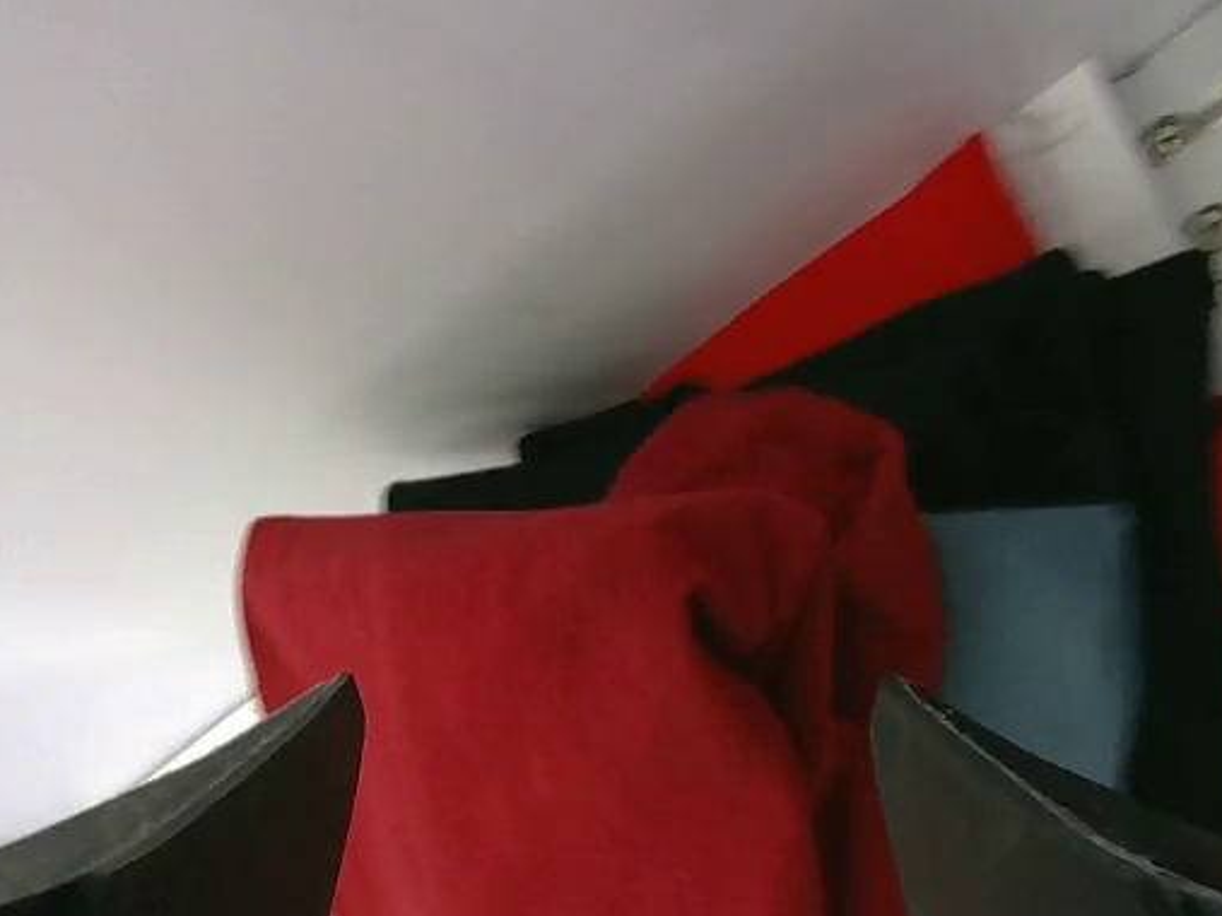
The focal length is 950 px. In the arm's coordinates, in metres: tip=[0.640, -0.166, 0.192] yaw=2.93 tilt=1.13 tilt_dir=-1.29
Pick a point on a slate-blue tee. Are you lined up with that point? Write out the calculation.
Slate-blue tee: pixel (1032, 632)
Going straight down, the gripper lands at: (815, 686)
Gap right in the picture ≈ 0.035 m
Gap up in the picture ≈ 0.010 m
Picture right, in the arm's axes = (cos(yaw), sin(yaw)) = (cos(2.93), sin(2.93)) = (-0.978, 0.210)
Picture up, in the arm's axes = (-sin(yaw), cos(yaw)) = (-0.210, -0.978)
Move = gap right × picture right + gap up × picture up = 0.035 × (-0.978, 0.210) + 0.010 × (-0.210, -0.978) = (-0.036, -0.002) m
New position = tip + move = (0.640, -0.166) + (-0.036, -0.002) = (0.604, -0.168) m
Distance to move = √((-0.036)² + (-0.002)²) = 0.036 m
Lined up (within 0.02 m)? 0.036 ≥ 0.02, so no
